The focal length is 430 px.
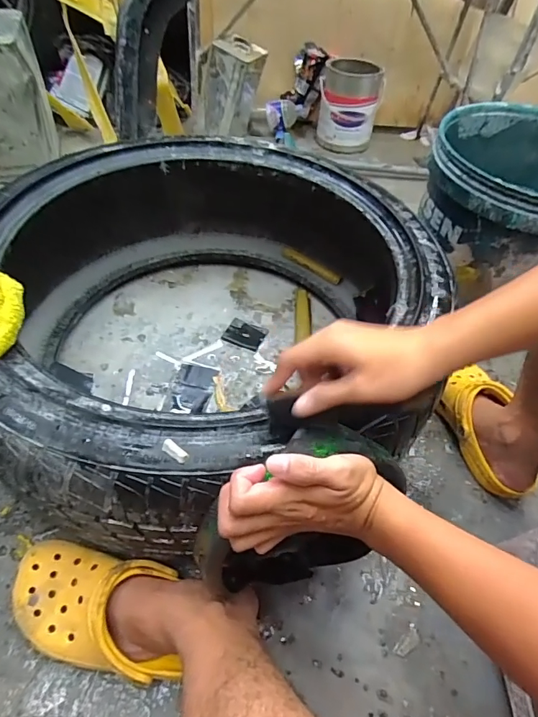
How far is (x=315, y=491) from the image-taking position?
0.31m

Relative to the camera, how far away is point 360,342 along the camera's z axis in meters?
0.34

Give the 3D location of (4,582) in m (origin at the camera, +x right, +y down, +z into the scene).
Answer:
(-0.319, 0.271, 0.516)

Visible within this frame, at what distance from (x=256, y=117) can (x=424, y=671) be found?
139.0 centimetres

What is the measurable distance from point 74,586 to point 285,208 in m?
0.68

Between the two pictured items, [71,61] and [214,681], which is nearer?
[214,681]

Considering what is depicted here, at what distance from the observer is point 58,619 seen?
46.0 cm

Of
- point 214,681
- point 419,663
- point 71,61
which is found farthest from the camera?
point 71,61

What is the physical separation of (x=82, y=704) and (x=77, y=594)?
0.352ft

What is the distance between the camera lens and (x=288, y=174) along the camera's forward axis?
731mm

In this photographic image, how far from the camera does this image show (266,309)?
853 mm

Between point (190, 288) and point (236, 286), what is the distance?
0.09 m

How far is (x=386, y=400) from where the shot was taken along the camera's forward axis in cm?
33.0

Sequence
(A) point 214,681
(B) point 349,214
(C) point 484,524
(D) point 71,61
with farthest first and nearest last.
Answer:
(D) point 71,61, (B) point 349,214, (C) point 484,524, (A) point 214,681

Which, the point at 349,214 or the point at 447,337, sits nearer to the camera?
the point at 447,337

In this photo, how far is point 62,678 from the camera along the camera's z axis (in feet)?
1.51

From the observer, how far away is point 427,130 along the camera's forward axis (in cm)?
138.3

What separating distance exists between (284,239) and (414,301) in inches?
17.48

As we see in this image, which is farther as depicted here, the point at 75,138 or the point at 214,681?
the point at 75,138

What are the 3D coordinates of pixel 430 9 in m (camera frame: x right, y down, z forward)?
(0.419, -0.909, 1.111)

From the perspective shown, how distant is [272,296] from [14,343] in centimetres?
52.9

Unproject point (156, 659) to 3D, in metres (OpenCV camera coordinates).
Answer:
(-0.118, 0.316, 0.448)

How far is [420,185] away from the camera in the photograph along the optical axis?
1.22 meters
